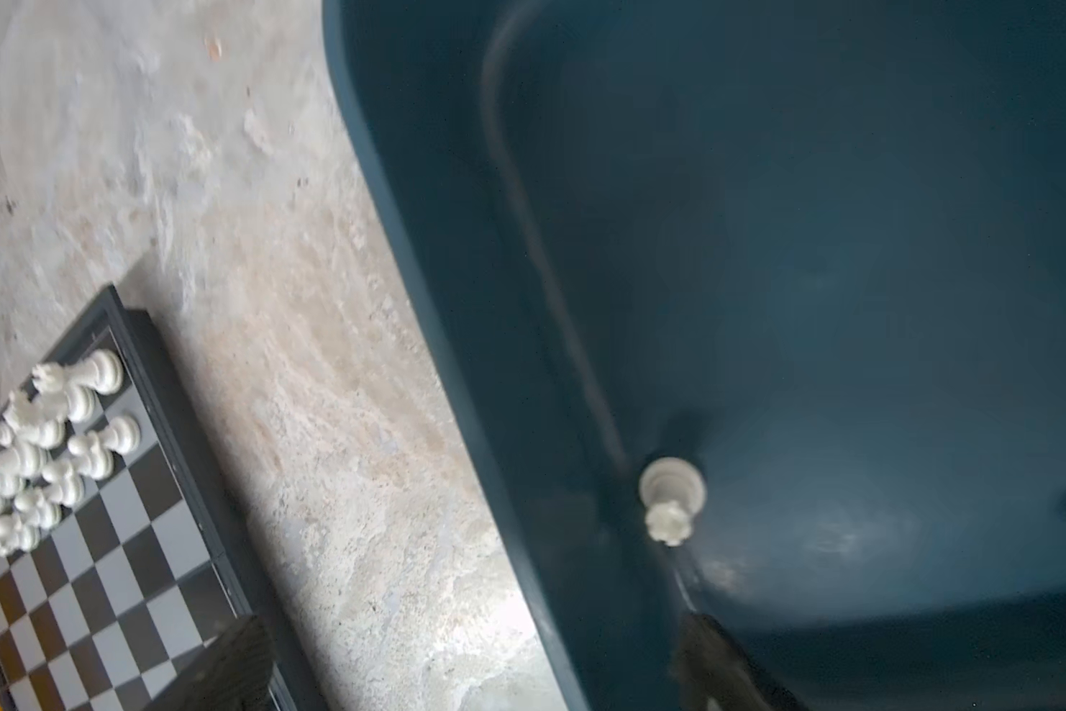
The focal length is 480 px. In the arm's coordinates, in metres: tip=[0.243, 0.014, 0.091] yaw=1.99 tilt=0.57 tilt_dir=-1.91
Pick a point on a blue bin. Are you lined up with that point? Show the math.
Blue bin: at (852, 200)
Going straight down, the gripper lands at: (561, 501)
Offset right in the image ≈ 0.074 m
Offset up in the image ≈ 0.087 m
Image right, in the arm's axes = (cos(yaw), sin(yaw)) = (cos(1.99), sin(1.99)) = (-0.407, 0.913)
Image up, in the arm's axes = (-sin(yaw), cos(yaw)) = (-0.913, -0.407)
Move = offset right · image right + offset up · image up = 0.074 · (-0.407, 0.913) + 0.087 · (-0.913, -0.407) = (-0.110, 0.032) m
New position = tip + move = (0.243, 0.014) + (-0.110, 0.032) = (0.133, 0.046) m
Distance to move = √((-0.110)² + 0.032²) = 0.115 m
Lined up (within 0.02 m)? 0.115 ≥ 0.02, so no
